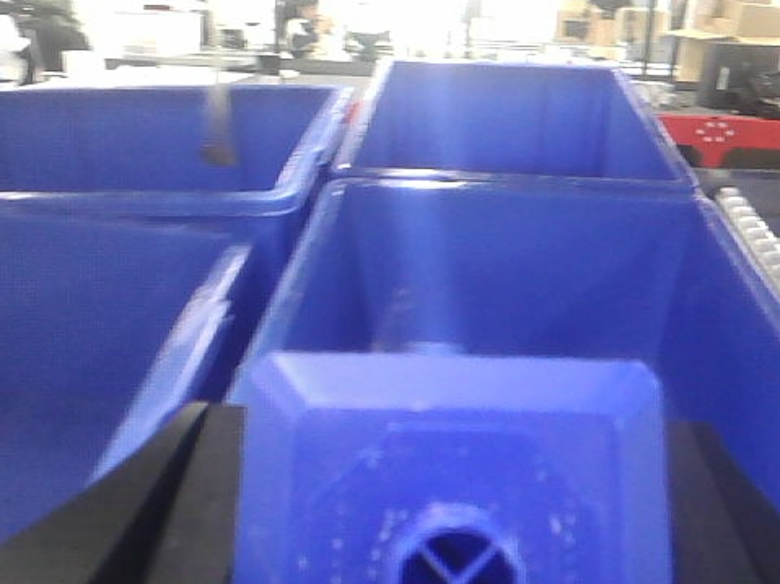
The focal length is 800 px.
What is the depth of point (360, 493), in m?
0.079
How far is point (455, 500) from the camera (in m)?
0.079
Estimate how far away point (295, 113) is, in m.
0.916
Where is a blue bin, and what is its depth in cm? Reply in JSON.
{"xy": [433, 119], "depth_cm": 114.8}
